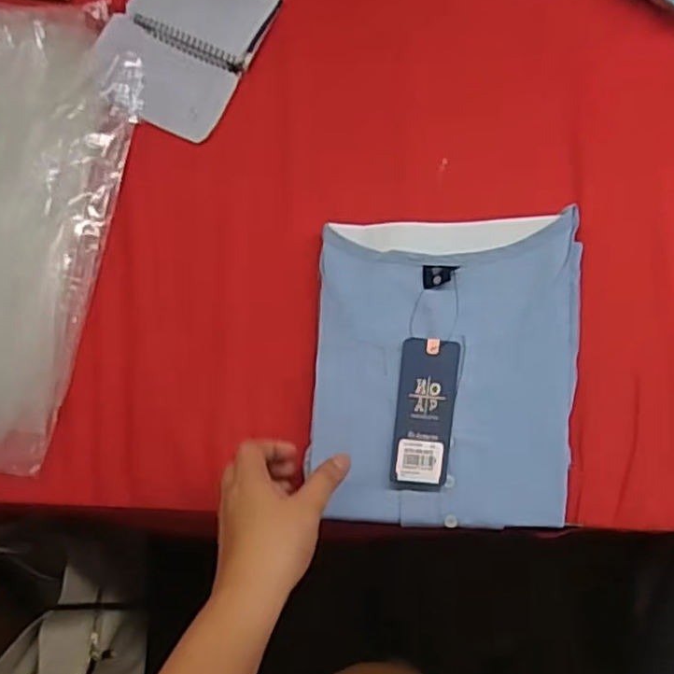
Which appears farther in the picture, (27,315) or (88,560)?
(88,560)

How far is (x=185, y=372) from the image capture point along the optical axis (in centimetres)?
61.0

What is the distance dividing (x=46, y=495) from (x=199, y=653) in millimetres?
303

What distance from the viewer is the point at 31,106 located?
69.5 centimetres

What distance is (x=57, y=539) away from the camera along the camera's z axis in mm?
741

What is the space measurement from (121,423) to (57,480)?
8.0 centimetres

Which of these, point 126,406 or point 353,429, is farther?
point 126,406

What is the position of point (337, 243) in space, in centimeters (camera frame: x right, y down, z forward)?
(0.2, -7.5, 61.1)

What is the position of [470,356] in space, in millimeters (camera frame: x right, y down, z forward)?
(111, 21, 554)

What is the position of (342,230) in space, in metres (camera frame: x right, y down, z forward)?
(0.006, -0.087, 0.613)

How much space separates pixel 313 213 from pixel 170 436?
241 mm

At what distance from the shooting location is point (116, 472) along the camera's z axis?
2.011 feet

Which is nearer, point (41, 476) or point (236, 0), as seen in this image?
point (41, 476)

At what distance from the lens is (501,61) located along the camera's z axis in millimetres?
642

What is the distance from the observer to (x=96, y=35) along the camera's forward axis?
2.322ft

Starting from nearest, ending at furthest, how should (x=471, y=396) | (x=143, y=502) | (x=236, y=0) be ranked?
(x=471, y=396) < (x=143, y=502) < (x=236, y=0)

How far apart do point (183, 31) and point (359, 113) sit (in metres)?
0.191

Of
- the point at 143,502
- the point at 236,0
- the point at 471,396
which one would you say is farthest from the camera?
the point at 236,0

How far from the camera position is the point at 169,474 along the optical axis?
602mm

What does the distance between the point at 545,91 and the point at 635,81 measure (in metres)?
0.075

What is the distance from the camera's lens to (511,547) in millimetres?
1272

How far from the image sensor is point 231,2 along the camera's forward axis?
0.700m

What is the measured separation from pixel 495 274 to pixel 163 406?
0.310 meters
